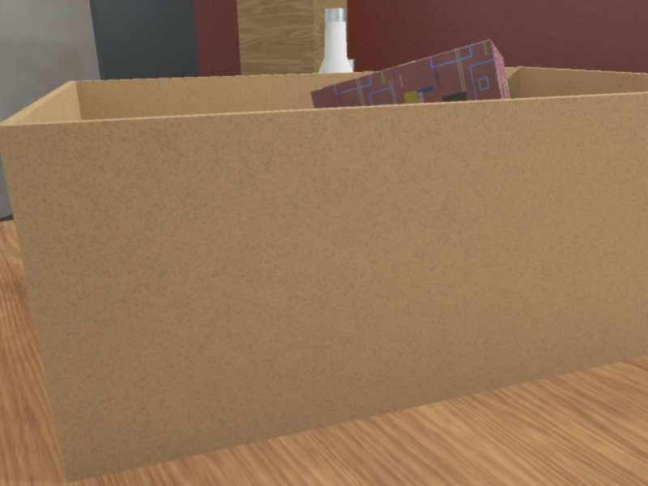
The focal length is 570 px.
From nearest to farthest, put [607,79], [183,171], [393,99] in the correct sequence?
1. [183,171]
2. [393,99]
3. [607,79]

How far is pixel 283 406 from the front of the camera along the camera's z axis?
1.270ft

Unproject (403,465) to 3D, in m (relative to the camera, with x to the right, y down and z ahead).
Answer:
(0.051, 0.143, 0.366)

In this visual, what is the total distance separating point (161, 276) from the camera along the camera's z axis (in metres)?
0.332

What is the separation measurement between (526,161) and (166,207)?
23.8 centimetres

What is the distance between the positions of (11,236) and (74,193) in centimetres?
60.9

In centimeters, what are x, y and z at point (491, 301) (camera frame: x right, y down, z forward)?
(12.2, 4.3, 41.5)

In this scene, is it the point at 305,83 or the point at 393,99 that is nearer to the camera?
the point at 393,99

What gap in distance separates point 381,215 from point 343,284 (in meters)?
0.052

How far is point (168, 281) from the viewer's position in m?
0.334

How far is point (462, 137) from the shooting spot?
0.365m

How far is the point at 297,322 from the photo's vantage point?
370mm

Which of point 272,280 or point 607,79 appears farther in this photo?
point 607,79

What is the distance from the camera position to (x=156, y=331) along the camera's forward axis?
0.342m

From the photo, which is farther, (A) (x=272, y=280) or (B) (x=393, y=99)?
(B) (x=393, y=99)

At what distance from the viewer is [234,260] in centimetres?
34.3

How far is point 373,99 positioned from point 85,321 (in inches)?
11.85

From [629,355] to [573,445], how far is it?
5.53 inches

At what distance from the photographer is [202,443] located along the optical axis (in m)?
0.376

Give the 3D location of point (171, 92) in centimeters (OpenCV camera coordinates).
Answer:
(-18.0, -17.7, 67.2)

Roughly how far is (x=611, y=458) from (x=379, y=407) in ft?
0.506

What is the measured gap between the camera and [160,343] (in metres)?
0.345

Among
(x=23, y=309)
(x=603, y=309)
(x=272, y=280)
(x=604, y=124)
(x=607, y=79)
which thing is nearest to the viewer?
(x=272, y=280)
